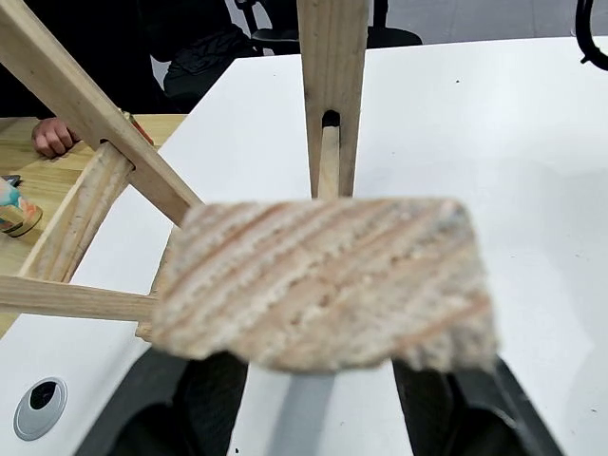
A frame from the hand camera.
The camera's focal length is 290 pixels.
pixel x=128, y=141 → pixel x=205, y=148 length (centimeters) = 31.5
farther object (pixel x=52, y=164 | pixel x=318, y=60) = pixel x=52, y=164
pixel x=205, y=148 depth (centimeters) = 43.5
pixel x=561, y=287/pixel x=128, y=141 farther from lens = pixel x=561, y=287
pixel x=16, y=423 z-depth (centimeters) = 26.5
